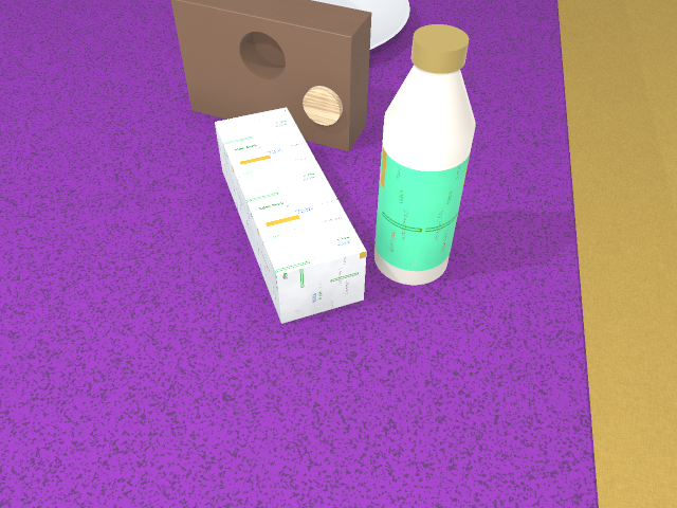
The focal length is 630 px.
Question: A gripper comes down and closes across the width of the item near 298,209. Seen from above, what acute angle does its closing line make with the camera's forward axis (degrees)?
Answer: about 69°

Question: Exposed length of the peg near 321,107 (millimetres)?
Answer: about 6 millimetres

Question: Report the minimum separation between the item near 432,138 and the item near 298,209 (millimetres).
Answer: about 21 millimetres

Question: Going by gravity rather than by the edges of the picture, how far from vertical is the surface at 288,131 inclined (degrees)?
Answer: about 90°

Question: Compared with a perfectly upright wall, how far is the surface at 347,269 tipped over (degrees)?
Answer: about 0°

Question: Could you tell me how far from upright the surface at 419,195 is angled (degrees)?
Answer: about 0°

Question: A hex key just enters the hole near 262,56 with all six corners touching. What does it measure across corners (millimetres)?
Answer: about 43 millimetres

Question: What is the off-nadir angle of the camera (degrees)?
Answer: about 43°

